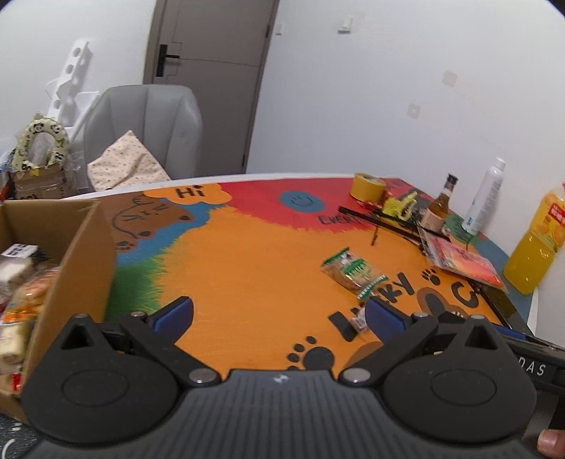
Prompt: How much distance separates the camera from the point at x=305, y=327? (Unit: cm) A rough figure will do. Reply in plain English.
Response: Looking through the camera, the point at x=305, y=327 is about 28 cm away.

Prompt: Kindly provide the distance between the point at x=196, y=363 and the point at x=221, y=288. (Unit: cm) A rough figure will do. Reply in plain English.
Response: The point at x=196, y=363 and the point at x=221, y=288 sit about 24 cm from each other.

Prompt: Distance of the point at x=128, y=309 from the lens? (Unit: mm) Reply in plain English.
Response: The point at x=128, y=309 appears at a camera distance of 244 mm.

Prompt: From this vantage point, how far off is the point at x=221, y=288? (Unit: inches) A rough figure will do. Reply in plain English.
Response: The point at x=221, y=288 sits 12 in from the camera.

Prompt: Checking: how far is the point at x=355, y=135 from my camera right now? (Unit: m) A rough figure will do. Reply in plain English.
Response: The point at x=355, y=135 sits 1.11 m from the camera.

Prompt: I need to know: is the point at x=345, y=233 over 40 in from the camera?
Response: no

